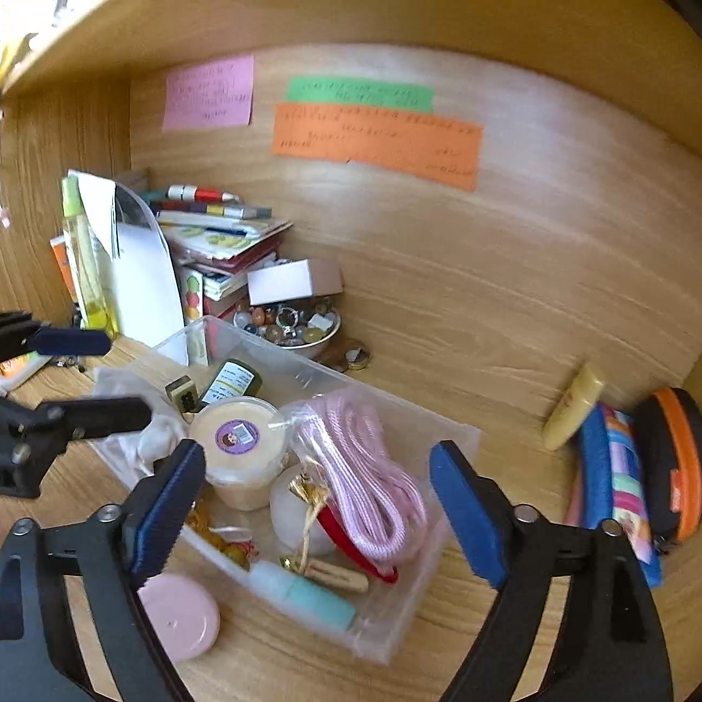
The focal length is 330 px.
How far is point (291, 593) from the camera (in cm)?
17.4
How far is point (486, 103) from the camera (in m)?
0.19
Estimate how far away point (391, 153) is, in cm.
26.3
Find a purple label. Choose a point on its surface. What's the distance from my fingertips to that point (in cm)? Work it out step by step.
Where the fingertips would meet: at (318, 451), depth ≈ 12.9 cm
Purple label: at (238, 434), depth ≈ 21.3 cm
Ahead = object depth − fingertip depth = 21.3 − 12.9 = 8.4 cm
Right of the fingertips ≈ -5.2 cm
Down from the fingertips ≈ 1.3 cm
Straight-line distance = √(ahead² + right² + down²) = √(8.4² + (-5.2)² + 1.3²) = 10.0 cm
